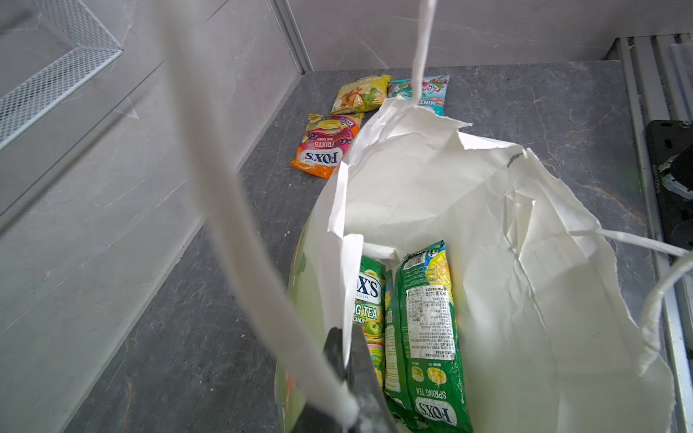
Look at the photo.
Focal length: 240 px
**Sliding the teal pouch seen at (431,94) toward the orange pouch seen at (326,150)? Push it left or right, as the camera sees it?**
left

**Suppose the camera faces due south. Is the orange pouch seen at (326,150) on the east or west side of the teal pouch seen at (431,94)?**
east

